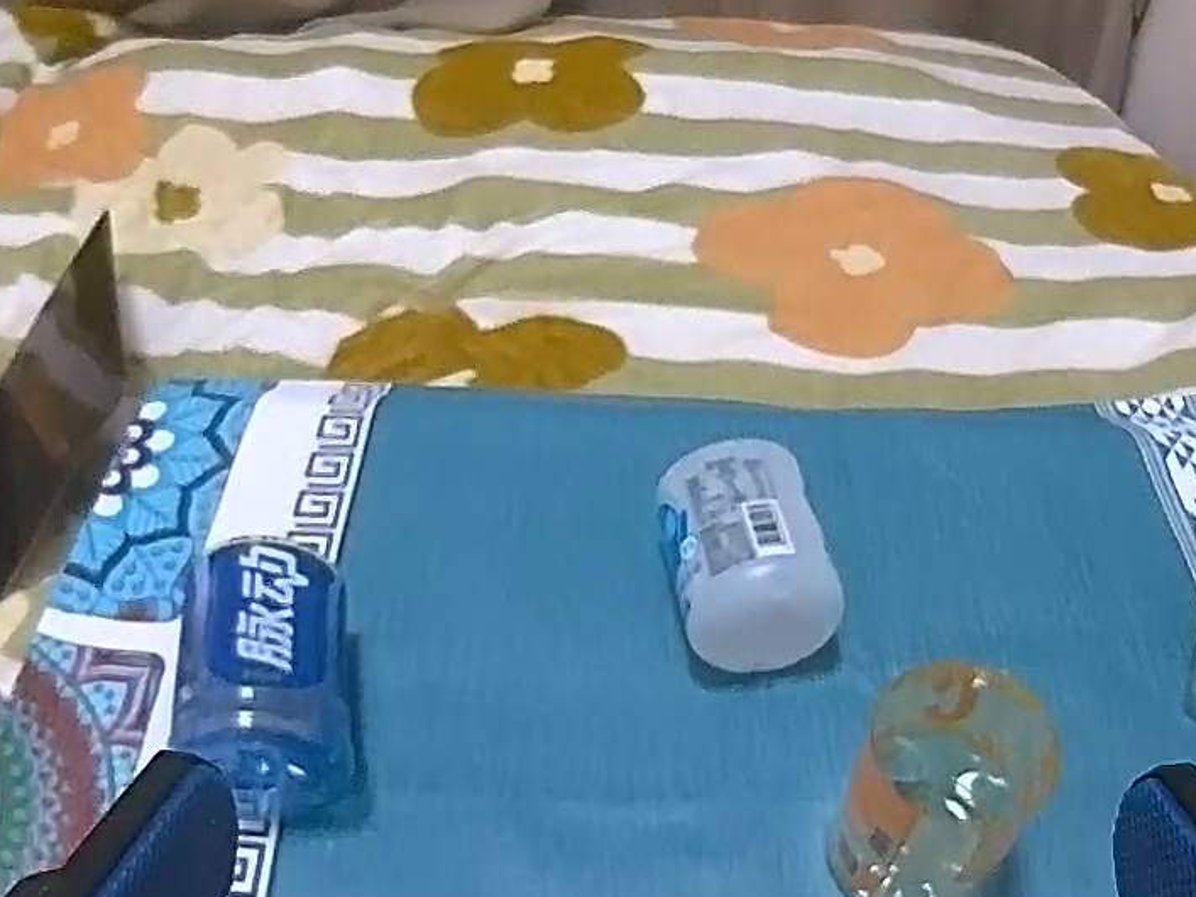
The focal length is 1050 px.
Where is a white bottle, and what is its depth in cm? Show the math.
Position in the image: (740, 533)
Edge pixels: (708, 446), (782, 667)
Size in the image = √((782 − 708)² + (667 − 446)²) = 233 px
Real size ≈ 9.1 cm
Depth = focal length × real size / size in the image = 1050 × 9.1 / 233 = 41.0 cm
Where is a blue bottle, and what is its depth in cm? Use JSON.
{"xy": [261, 701], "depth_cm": 31.9}
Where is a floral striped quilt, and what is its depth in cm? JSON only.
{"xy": [692, 205], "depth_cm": 99.6}
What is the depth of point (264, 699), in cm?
31.9
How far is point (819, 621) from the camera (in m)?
0.391
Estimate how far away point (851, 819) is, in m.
0.326
